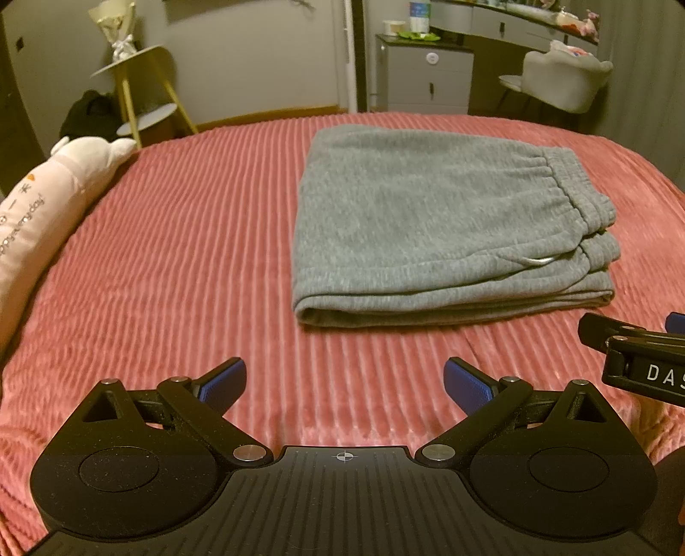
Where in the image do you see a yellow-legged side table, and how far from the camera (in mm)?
[147,118], 1407 mm

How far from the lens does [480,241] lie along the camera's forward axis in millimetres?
270

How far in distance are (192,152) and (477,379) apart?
58.9 cm

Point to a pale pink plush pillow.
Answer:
[38, 205]

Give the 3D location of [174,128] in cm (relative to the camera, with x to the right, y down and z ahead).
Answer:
(-109.2, -100.1, 163.8)

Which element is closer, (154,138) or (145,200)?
(145,200)

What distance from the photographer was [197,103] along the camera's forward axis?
159.4 centimetres

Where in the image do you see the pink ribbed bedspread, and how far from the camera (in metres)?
[180, 256], 0.339 metres

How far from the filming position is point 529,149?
0.32 m

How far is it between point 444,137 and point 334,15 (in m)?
1.64

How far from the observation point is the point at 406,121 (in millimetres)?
516

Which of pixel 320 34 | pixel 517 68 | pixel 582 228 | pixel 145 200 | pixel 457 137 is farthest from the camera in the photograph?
pixel 320 34

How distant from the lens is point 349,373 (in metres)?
0.25

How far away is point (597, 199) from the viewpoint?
0.828 ft

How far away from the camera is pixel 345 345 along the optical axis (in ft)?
0.86

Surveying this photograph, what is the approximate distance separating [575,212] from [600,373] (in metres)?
0.16

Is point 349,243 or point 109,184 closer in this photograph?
point 349,243

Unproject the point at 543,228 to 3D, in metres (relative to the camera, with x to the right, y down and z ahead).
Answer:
(0.193, -0.055, 0.265)

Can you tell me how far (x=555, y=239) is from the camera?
0.829ft

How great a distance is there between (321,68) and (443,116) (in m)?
1.42
